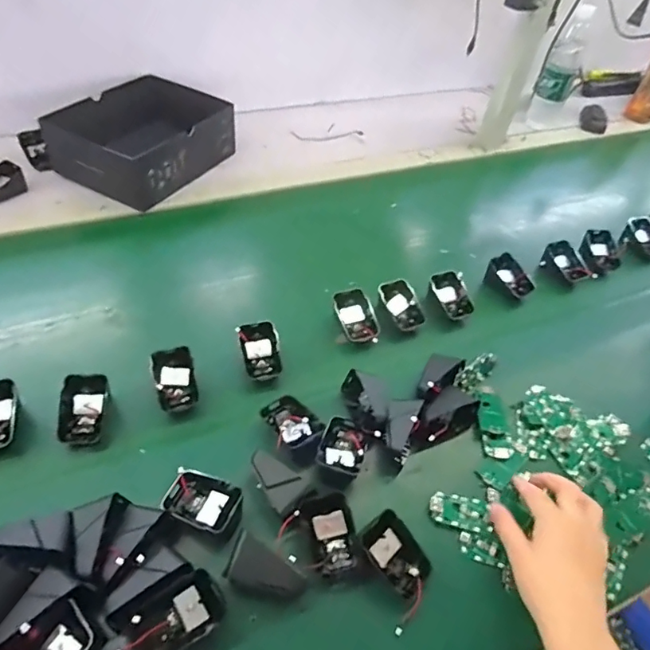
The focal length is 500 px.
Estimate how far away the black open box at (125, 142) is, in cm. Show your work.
Edges: (57, 173), (232, 104)
Actual size ≈ 30.9 cm
Size in the image = √((232 - 57)² + (173 - 104)²) = 188 px
Distance = focal length · actual size / size in the image = 500 · 30.9 / 188 = 82.2 cm
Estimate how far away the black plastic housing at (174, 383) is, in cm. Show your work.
Edges: (168, 349), (182, 412)
Actual size ≈ 6.9 cm
Size in the image = √((182 - 168)² + (412 - 349)²) = 65 px
Distance = focal length · actual size / size in the image = 500 · 6.9 / 65 = 53.1 cm
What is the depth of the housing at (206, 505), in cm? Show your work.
Edges: (171, 484), (234, 517)
Actual size ≈ 6.5 cm
Size in the image = √((234 - 171)² + (517 - 484)²) = 71 px
Distance = focal length · actual size / size in the image = 500 · 6.5 / 71 = 45.8 cm
